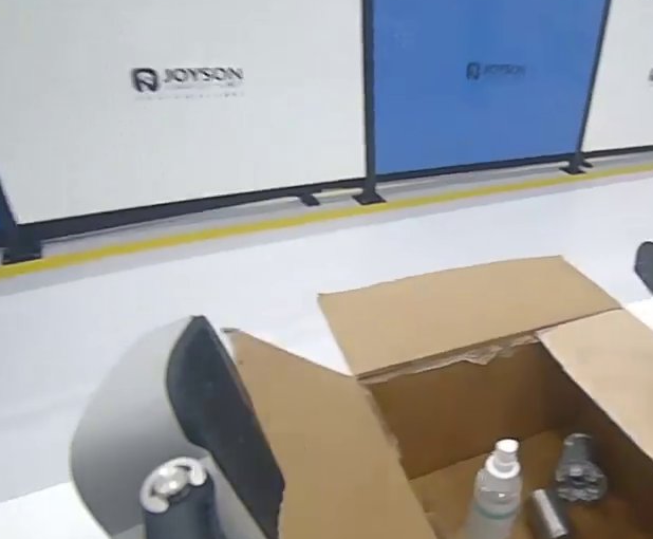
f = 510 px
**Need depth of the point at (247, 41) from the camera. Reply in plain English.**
Maybe 2.24 m.

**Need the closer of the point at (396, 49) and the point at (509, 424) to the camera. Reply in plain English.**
The point at (509, 424) is the nearer one.

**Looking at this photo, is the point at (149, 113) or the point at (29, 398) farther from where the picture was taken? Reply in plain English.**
That's the point at (149, 113).

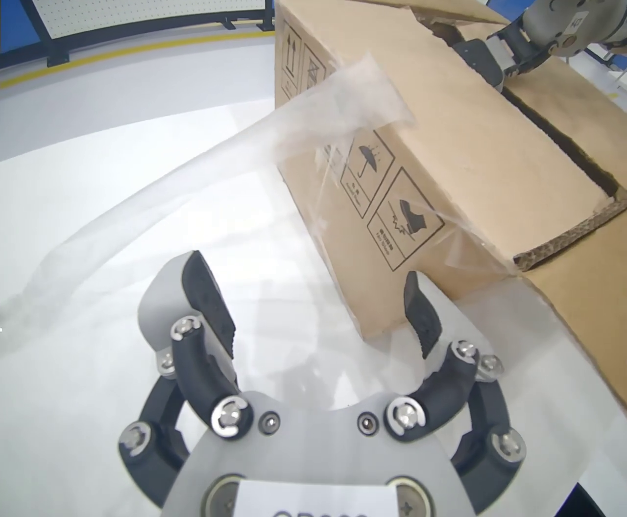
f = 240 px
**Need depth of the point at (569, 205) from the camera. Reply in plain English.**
Maybe 0.10 m.

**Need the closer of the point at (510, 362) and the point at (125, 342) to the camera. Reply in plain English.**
The point at (125, 342) is the nearer one.

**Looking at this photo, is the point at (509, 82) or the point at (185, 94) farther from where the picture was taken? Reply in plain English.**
That's the point at (185, 94).

